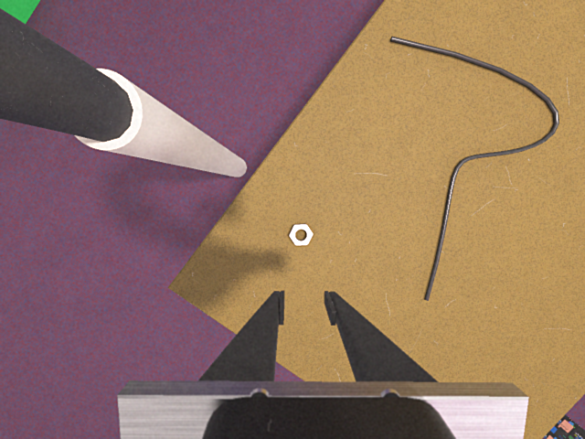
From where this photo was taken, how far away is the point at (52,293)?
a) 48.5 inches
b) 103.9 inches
a)

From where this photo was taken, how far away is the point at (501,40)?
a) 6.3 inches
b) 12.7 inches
b)

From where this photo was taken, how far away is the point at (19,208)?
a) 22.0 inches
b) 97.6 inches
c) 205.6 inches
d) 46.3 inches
d)

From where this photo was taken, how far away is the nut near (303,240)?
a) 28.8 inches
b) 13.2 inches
b)

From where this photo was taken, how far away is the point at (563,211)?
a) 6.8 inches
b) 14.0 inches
b)

